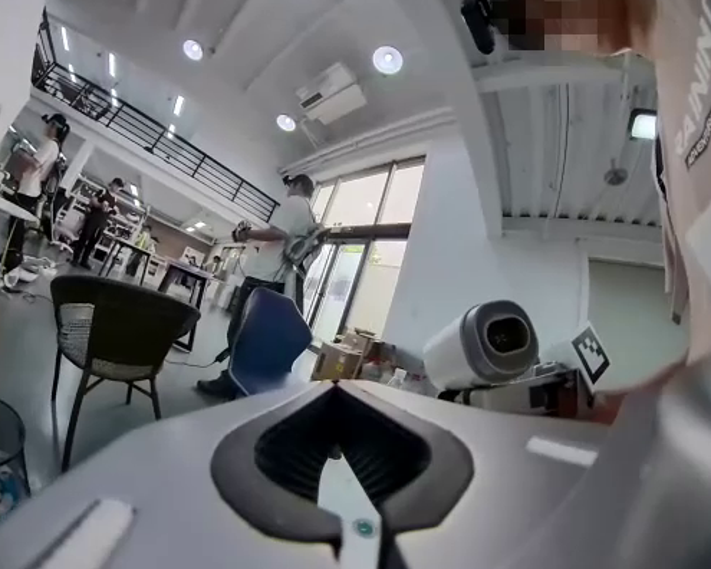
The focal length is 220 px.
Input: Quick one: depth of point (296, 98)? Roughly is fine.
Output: 4.5 meters.
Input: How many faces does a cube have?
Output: A cube has six faces.
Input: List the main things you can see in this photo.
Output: There are people, chairs, tables, cardboard boxes, a railing, ceiling lights, large windows, a rounded white device and a dark gripper.
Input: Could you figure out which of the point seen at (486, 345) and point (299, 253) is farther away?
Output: Point (299, 253).
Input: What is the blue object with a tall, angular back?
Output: It is a chair.
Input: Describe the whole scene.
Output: This is a wide, distorted view of a bright indoor workspace with white walls, round ceiling lights and an upper level behind a railing. Several people are standing around the room near tables and chairs. A pale surface fills the foreground, with dark gripper parts and a rounded white device beyond them.
